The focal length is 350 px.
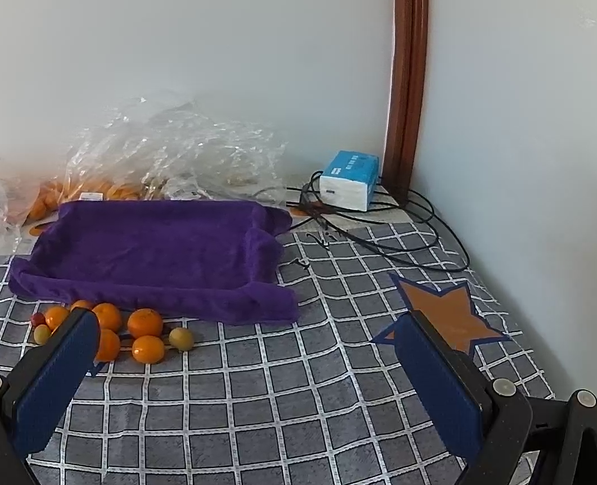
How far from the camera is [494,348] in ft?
1.224

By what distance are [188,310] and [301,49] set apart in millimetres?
513

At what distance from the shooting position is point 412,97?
65.1 centimetres

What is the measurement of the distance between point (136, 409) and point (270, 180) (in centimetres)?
46.0

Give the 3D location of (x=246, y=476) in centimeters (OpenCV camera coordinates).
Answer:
(-3.7, 20.7, 25.3)

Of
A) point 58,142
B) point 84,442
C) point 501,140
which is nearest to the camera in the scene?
point 84,442

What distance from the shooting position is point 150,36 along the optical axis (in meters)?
0.502

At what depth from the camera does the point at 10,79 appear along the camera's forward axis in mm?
448

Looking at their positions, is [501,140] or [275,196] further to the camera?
[275,196]

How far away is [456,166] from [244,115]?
16.43 inches

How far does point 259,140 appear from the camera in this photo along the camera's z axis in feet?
1.843

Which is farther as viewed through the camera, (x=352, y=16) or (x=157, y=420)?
(x=352, y=16)

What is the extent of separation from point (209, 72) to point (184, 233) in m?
0.307

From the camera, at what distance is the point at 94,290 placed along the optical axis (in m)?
0.371

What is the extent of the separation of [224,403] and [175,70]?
0.556m

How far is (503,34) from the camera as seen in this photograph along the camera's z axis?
0.383 m

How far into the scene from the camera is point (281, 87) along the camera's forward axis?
0.626m

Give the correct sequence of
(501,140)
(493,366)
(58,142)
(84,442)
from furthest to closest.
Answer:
(58,142), (501,140), (493,366), (84,442)

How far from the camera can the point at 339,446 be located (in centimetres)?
27.8

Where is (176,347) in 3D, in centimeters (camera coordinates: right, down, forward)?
(-13.0, 11.7, 35.0)

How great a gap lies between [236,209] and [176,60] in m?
0.305

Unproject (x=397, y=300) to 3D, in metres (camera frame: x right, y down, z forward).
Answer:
(0.130, 0.076, 0.437)

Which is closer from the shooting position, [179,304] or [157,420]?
[157,420]
